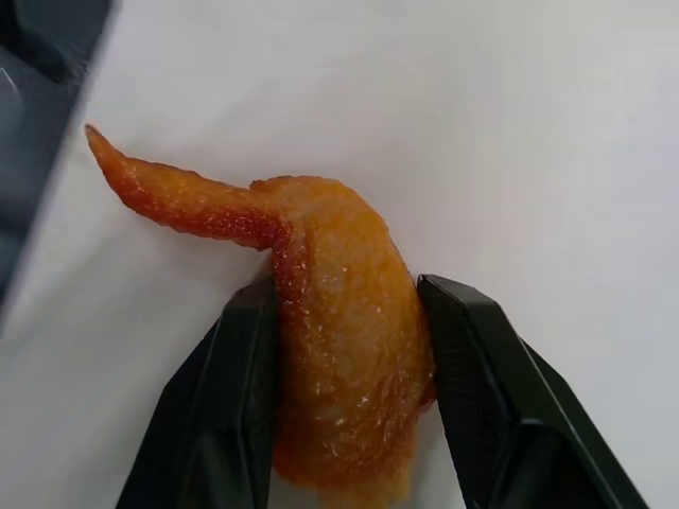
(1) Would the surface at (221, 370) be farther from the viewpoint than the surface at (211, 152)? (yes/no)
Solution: no
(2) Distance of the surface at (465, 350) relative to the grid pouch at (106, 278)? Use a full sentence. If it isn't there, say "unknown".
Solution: unknown
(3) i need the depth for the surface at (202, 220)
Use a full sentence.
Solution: The range from the camera to the surface at (202, 220) is 0.085 m.
